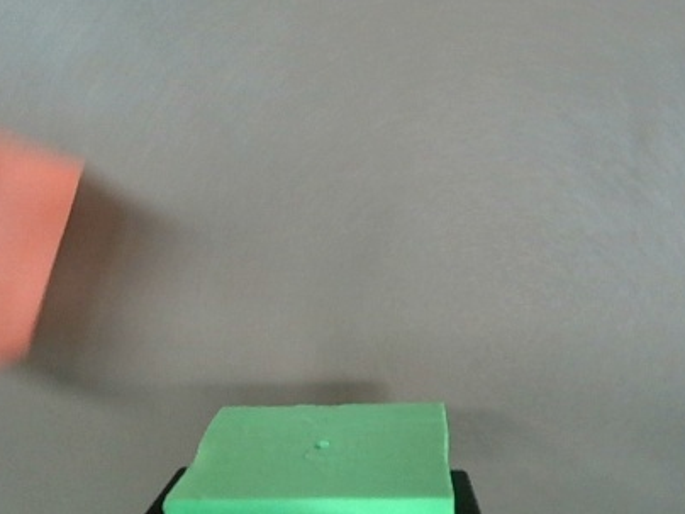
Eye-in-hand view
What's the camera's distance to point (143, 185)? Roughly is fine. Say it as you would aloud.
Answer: two hundred eight millimetres
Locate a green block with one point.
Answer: (323, 474)
